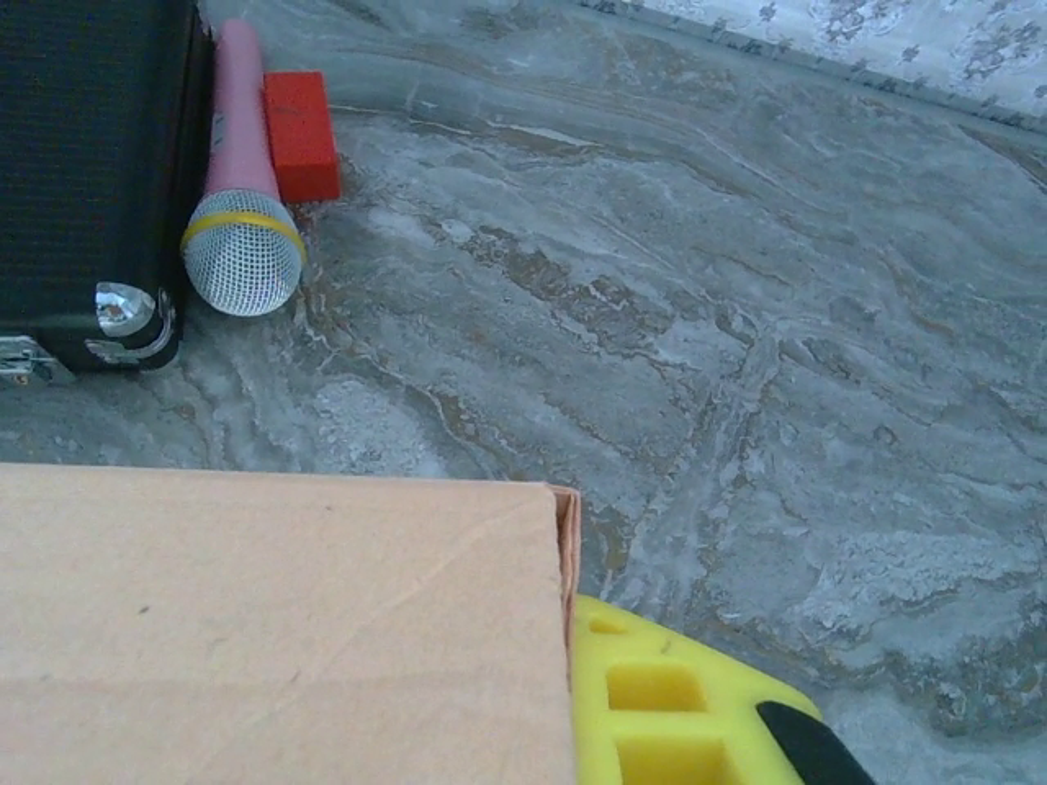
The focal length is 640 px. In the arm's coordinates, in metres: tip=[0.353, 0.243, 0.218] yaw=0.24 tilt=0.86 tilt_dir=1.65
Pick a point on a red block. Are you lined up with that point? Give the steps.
Red block: at (303, 151)
Going straight down, the gripper lands at: (533, 635)
Offset right in the picture ≈ -0.080 m
Offset up in the picture ≈ 0.232 m
Picture right, in the arm's axes = (cos(yaw), sin(yaw)) = (cos(0.24), sin(0.24)) = (0.971, 0.238)
Picture up, in the arm's axes = (-sin(yaw), cos(yaw)) = (-0.238, 0.971)
Move = offset right * picture right + offset up * picture up = -0.080 * (0.971, 0.238) + 0.232 * (-0.238, 0.971) = (-0.133, 0.206) m
New position = tip + move = (0.353, 0.243) + (-0.133, 0.206) = (0.220, 0.449) m
Distance to move = sqrt((-0.133)^2 + 0.206^2) = 0.245 m
Lined up (within 0.02 m)? 0.245 >= 0.02, so no
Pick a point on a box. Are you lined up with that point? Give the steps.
Box: at (208, 625)
Going straight down, the gripper lands at: (533, 635)
Offset right in the picture ≈ -0.035 m
Offset up in the picture ≈ -0.002 m
Picture right, in the arm's axes = (cos(yaw), sin(yaw)) = (cos(0.24), sin(0.24)) = (0.971, 0.238)
Picture up, in the arm's axes = (-sin(yaw), cos(yaw)) = (-0.238, 0.971)
Move = offset right * picture right + offset up * picture up = -0.035 * (0.971, 0.238) + (-0.002) * (-0.238, 0.971) = (-0.034, -0.010) m
New position = tip + move = (0.353, 0.243) + (-0.034, -0.010) = (0.319, 0.233) m
Distance to move = sqrt((-0.034)^2 + (-0.010)^2) = 0.035 m
Lined up (within 0.02 m)? 0.035 >= 0.02, so no
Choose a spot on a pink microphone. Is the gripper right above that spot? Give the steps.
Pink microphone: at (241, 241)
Going straight down, the gripper lands at: (533, 635)
Offset right in the picture ≈ -0.095 m
Offset up in the picture ≈ 0.162 m
Picture right, in the arm's axes = (cos(yaw), sin(yaw)) = (cos(0.24), sin(0.24)) = (0.971, 0.238)
Picture up, in the arm's axes = (-sin(yaw), cos(yaw)) = (-0.238, 0.971)
Move = offset right * picture right + offset up * picture up = -0.095 * (0.971, 0.238) + 0.162 * (-0.238, 0.971) = (-0.131, 0.135) m
New position = tip + move = (0.353, 0.243) + (-0.131, 0.135) = (0.222, 0.378) m
Distance to move = sqrt((-0.131)^2 + 0.135^2) = 0.188 m
Lined up (within 0.02 m)? 0.188 >= 0.02, so no
